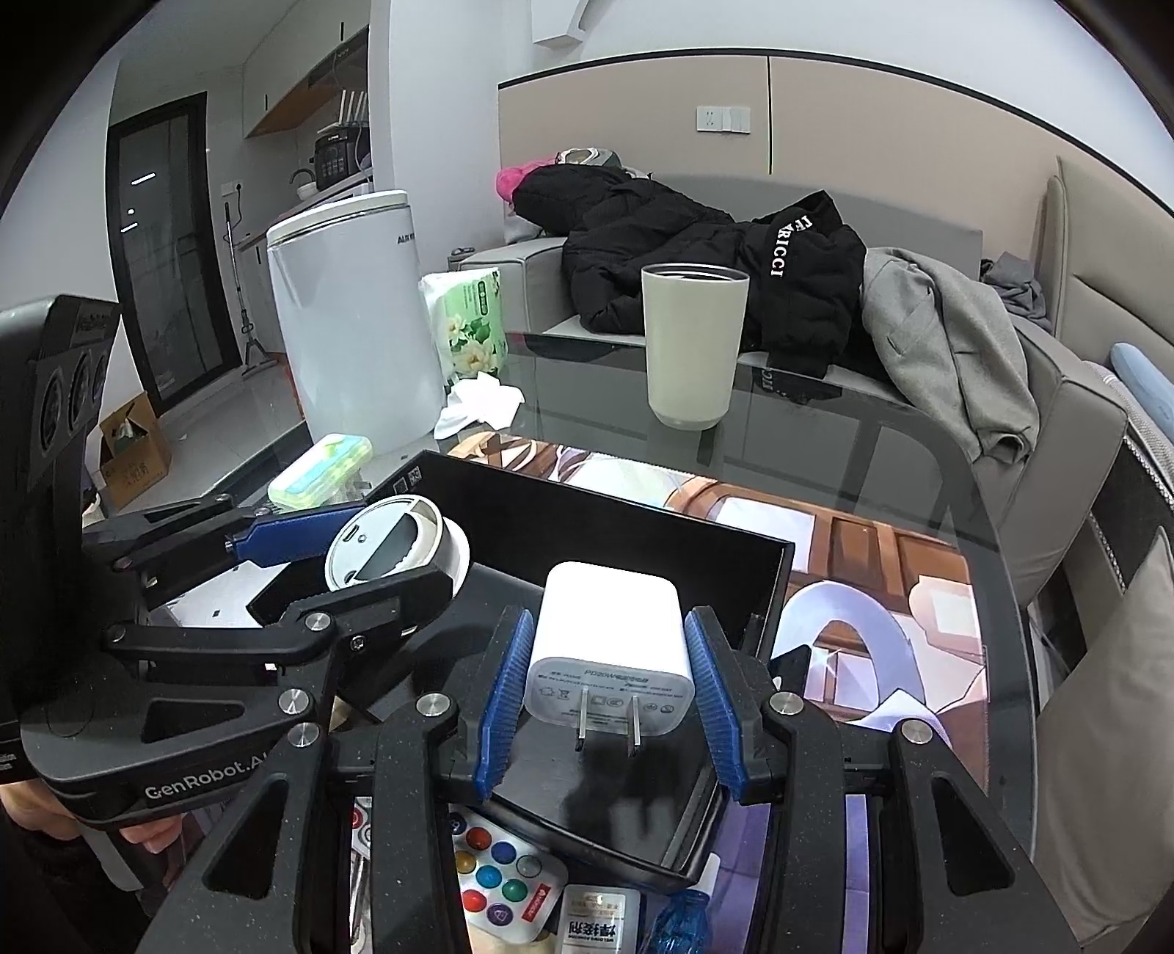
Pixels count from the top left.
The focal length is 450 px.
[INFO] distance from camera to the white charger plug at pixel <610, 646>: 10.4 cm
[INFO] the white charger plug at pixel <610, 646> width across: 3.8 cm
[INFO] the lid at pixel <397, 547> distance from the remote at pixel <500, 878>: 12.3 cm
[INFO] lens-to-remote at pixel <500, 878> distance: 11.2 cm
